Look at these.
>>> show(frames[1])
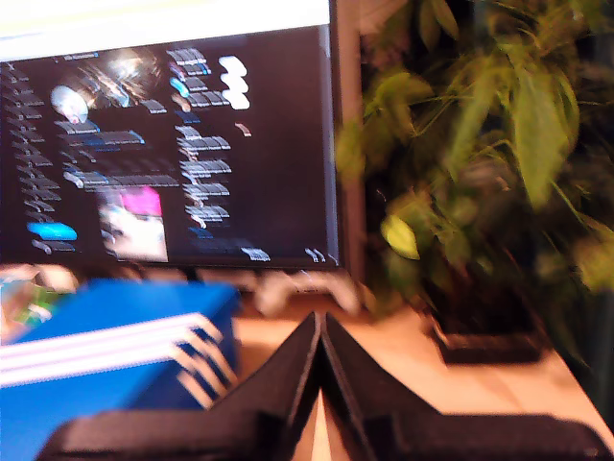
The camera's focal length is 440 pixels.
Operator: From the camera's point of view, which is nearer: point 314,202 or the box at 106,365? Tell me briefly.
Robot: Looks like the box at 106,365.
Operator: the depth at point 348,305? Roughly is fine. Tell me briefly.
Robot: 0.66 meters from the camera.
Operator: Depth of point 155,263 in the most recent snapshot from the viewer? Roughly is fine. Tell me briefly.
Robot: Roughly 0.60 meters.
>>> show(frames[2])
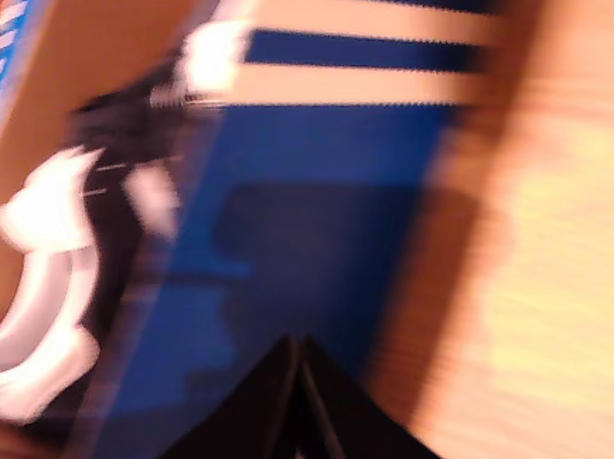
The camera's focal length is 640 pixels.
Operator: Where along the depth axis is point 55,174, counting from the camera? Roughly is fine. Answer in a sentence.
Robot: The camera is 0.29 meters from point 55,174.
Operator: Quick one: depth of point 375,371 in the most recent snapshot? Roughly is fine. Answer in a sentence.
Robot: The camera is 0.25 meters from point 375,371 in the most recent snapshot.
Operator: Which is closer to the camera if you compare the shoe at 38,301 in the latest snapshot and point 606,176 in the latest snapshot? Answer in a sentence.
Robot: The nearer one is point 606,176 in the latest snapshot.
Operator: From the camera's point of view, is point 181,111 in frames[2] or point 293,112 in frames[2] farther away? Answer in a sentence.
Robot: Point 181,111 in frames[2] is more distant.
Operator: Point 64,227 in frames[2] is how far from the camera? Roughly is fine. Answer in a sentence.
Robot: I'd say 0.28 meters.
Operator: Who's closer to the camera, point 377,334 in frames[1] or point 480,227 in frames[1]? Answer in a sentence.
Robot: That would be point 480,227 in frames[1].
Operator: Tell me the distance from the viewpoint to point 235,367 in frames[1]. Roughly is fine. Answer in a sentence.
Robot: Point 235,367 in frames[1] sits about 0.54 meters away.
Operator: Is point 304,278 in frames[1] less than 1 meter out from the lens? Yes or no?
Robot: yes
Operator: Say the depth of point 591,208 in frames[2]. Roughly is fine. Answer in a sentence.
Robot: It's about 0.21 meters away.
